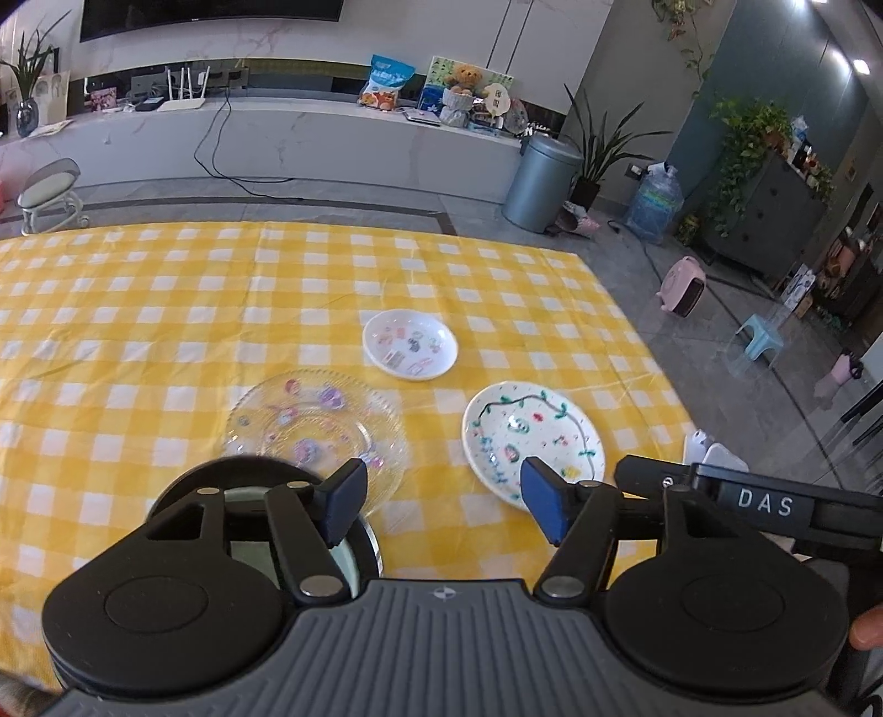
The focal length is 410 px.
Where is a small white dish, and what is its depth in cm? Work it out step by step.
Location: (410, 352)
Endpoints: (362, 338), (457, 352)
Size in the image = √((457 − 362)² + (352 − 338)²) = 96 px
Actual size ≈ 9.7 cm
Distance = focal length × actual size / size in the image = 410 × 9.7 / 96 = 41.4 cm
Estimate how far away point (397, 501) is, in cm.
30.6
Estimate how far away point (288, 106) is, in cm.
129.1
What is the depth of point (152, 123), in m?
1.087
